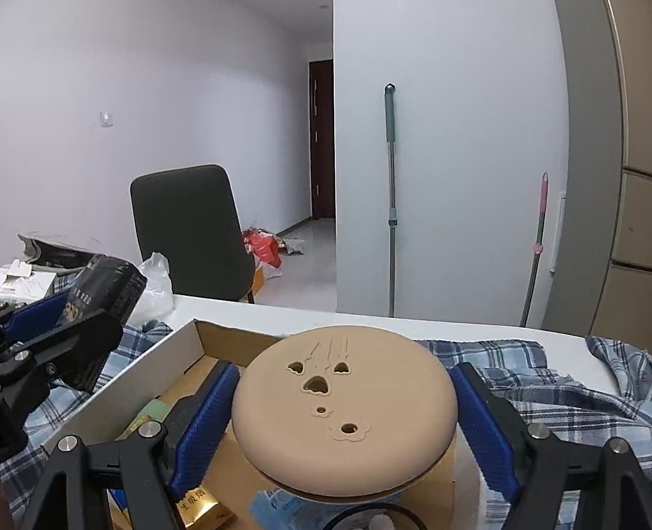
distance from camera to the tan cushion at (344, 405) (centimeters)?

About 9.3 cm.

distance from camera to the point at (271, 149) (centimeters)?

About 310.5 cm.

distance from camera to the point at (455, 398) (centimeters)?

About 9.4 cm.

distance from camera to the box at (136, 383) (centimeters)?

About 19.9 cm.

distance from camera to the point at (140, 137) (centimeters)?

About 160.3 cm.

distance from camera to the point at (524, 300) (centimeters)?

About 113.9 cm.

